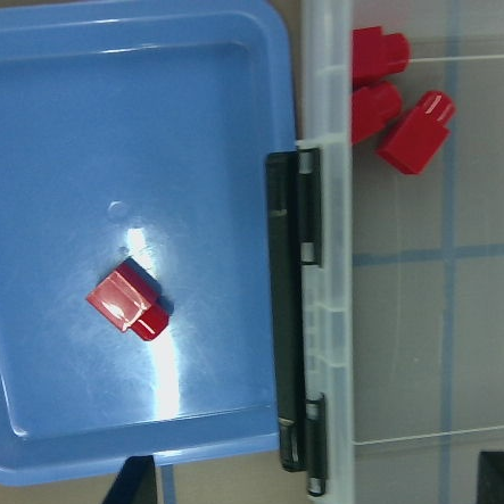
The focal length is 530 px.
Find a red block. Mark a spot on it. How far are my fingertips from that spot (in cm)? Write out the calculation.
Where the fingertips would meet: at (313, 464), depth: about 16.0 cm
Red block: at (412, 142), depth: about 36.5 cm
Forward = object depth - fingertip depth = 36.5 - 16.0 = 20.5 cm
Right of the fingertips: about 8.4 cm
Down from the fingertips: about -14.9 cm
Straight-line distance = sqrt(forward^2 + right^2 + down^2) = sqrt(20.5^2 + 8.4^2 + (-14.9)^2) = 26.7 cm
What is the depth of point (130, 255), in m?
0.397
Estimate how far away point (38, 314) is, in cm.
39.8
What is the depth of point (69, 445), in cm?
41.2
